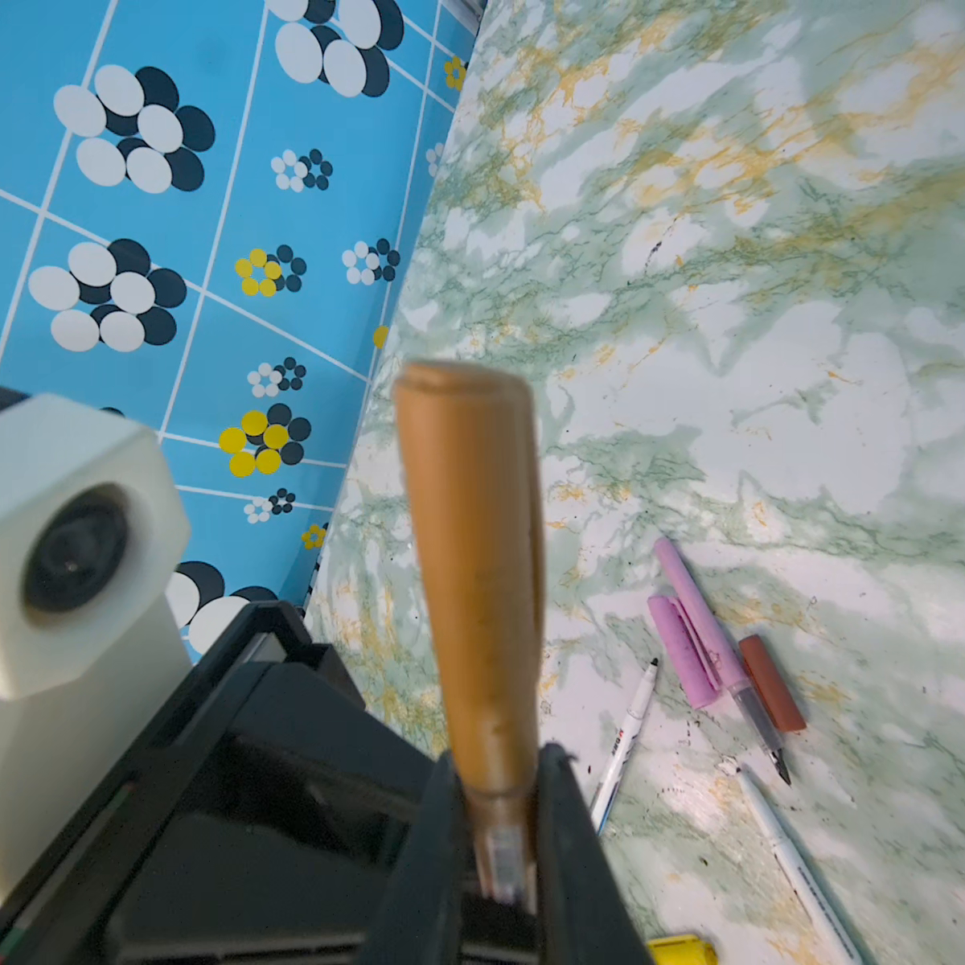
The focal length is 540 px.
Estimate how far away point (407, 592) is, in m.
0.491
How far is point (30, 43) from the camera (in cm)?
43.0
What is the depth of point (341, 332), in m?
0.651
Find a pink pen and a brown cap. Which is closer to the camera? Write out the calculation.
Pink pen: at (704, 661), depth: about 28.1 cm
Brown cap: at (768, 681), depth: about 25.3 cm
Comparison: 25.3 < 28.1
Answer: brown cap
